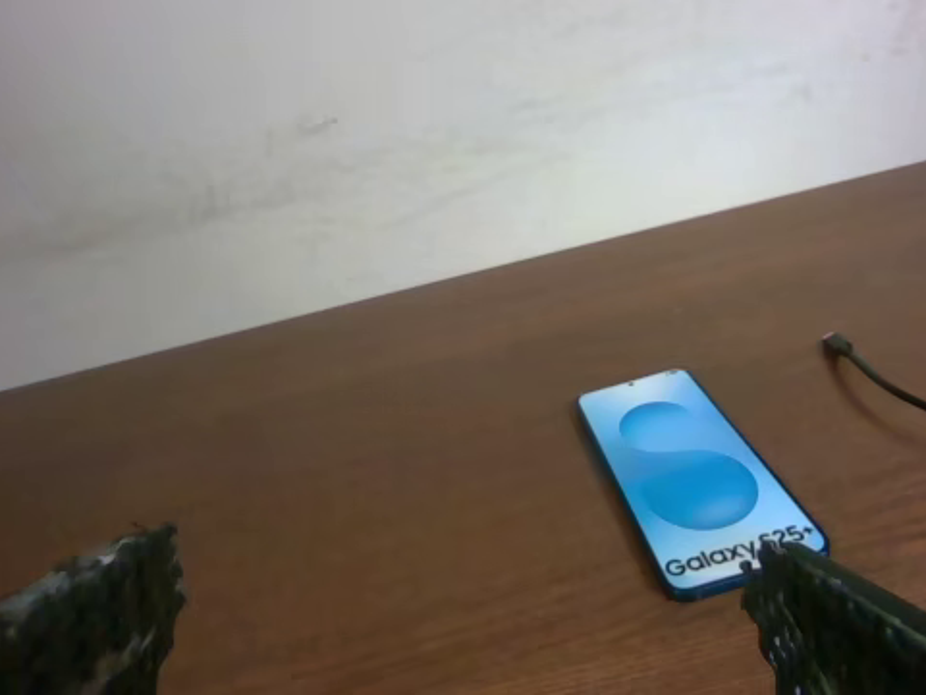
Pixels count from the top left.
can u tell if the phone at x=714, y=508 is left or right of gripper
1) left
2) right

2)

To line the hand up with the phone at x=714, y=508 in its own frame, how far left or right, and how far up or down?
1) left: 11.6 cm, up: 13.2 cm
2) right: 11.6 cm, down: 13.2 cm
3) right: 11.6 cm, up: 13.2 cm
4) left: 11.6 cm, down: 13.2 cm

2)

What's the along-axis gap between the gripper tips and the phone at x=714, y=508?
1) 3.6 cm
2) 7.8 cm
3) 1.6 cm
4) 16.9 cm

4)

